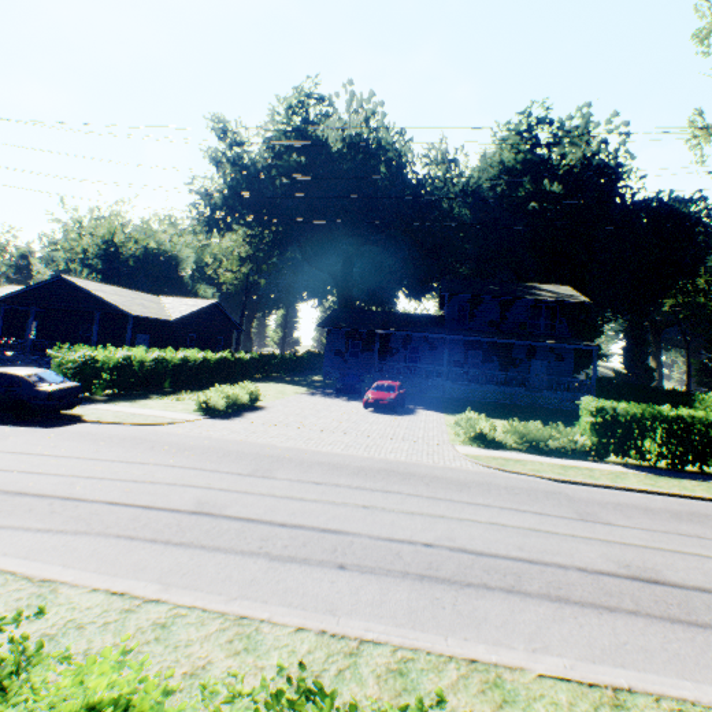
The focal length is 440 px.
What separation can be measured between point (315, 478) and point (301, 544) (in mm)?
3776

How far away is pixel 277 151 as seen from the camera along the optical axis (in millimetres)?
49211

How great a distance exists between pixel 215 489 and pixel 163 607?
4653mm

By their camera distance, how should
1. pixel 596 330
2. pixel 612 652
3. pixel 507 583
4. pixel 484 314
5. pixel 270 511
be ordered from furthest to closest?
pixel 596 330 > pixel 484 314 > pixel 270 511 > pixel 507 583 > pixel 612 652

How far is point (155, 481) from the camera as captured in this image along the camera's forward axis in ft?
33.9

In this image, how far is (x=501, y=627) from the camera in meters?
5.85

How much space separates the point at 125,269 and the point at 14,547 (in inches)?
2470

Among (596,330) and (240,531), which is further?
(596,330)

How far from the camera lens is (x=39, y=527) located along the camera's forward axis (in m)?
7.62

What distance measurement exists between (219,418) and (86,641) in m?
14.4

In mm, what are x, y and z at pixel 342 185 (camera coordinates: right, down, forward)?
(-1526, -20571, 51310)

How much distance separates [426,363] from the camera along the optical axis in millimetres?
36396

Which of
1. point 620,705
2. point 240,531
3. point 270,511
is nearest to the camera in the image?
point 620,705

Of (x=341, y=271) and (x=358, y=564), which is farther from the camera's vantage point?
(x=341, y=271)

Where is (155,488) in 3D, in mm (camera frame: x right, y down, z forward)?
(-4360, 2841, 9900)

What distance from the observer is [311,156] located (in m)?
46.9

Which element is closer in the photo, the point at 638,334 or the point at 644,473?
the point at 644,473

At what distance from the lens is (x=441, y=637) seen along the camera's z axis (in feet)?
18.3

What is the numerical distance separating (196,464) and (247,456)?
5.26 feet

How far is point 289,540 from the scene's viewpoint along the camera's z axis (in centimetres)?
788

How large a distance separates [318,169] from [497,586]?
159 feet

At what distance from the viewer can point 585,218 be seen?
50747 millimetres

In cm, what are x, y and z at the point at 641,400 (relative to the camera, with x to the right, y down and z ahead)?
(2989, 453, 4549)
